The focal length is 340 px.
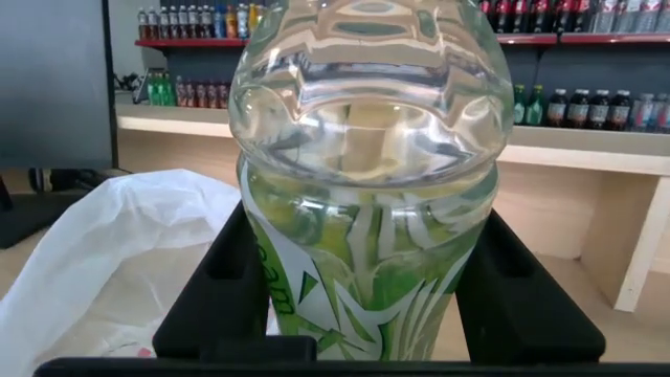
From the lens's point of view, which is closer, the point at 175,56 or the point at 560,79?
the point at 560,79

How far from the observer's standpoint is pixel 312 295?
0.272ft

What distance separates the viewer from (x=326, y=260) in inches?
2.96

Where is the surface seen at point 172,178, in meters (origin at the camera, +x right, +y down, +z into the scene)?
(-0.182, -0.011, 0.386)

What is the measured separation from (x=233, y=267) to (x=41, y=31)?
2.127 feet

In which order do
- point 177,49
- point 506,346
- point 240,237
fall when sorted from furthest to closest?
point 177,49 → point 240,237 → point 506,346

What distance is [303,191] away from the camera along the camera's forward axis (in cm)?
7.2

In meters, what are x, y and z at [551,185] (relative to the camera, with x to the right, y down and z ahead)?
(0.284, -0.003, 0.443)

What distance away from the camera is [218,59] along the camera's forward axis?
6.383 feet

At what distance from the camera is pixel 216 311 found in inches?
2.77

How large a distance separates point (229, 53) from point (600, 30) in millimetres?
1753

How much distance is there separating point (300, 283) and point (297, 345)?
0.021m

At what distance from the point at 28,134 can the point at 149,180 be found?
0.311 meters

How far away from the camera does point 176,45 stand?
76.99 inches

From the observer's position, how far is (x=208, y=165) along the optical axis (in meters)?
0.627

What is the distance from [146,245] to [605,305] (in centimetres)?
54.0

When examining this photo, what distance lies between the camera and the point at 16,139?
0.530 m

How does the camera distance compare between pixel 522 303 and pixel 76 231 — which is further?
pixel 76 231

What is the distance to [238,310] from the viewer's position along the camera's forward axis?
0.071 metres

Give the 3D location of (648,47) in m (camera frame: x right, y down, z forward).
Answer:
(1.301, -0.582, 1.403)

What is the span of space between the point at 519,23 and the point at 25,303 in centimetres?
173.8

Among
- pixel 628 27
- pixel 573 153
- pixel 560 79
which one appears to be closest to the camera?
pixel 573 153

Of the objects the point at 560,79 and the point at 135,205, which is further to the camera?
the point at 560,79
